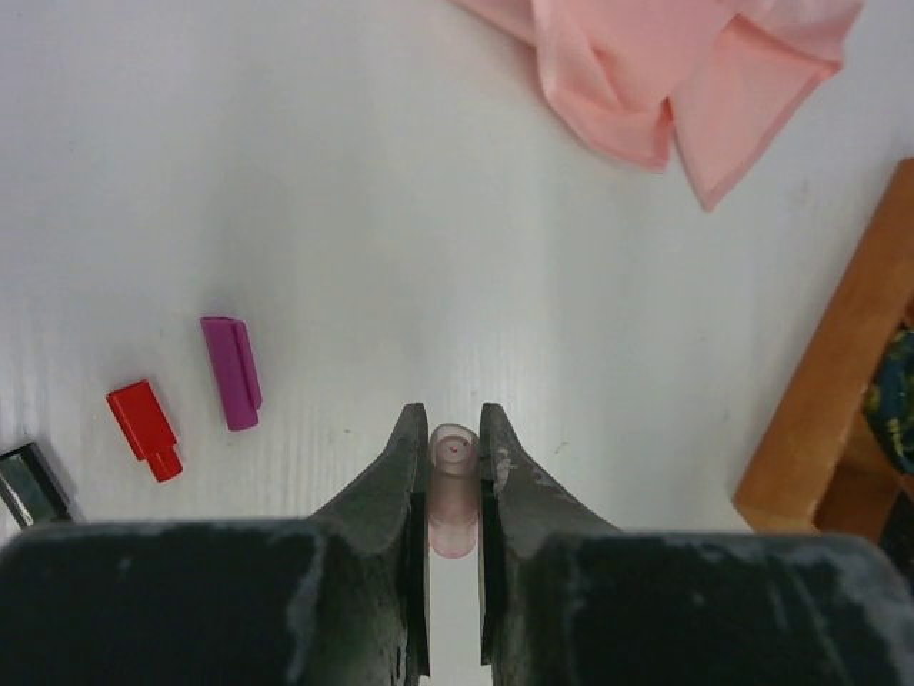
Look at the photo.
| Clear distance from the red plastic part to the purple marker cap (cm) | 1.7 |
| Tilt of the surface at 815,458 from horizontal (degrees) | 90 |
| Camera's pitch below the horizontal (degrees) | 60 |
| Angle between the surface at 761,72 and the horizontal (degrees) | 9 |
